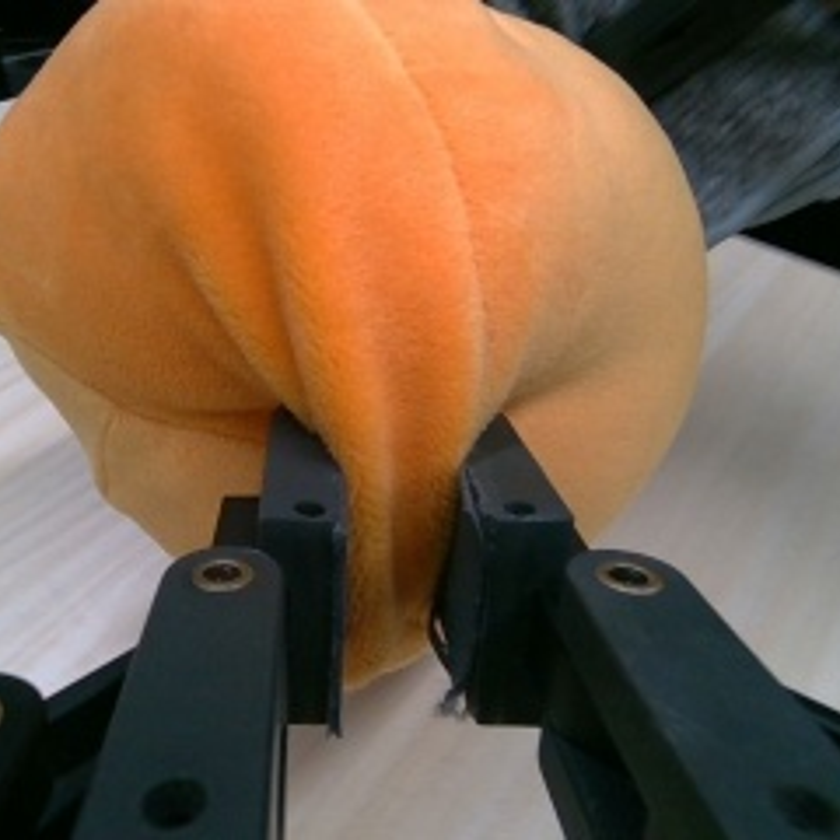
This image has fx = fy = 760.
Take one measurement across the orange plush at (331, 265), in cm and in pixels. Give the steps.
Real size ≈ 10.3 cm
Edge pixels: (59, 47), (625, 500)
Size in pixels = √((625 − 59)² + (500 − 47)²) = 725 px
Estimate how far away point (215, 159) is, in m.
0.078
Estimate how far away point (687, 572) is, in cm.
22.8
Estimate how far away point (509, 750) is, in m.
0.182
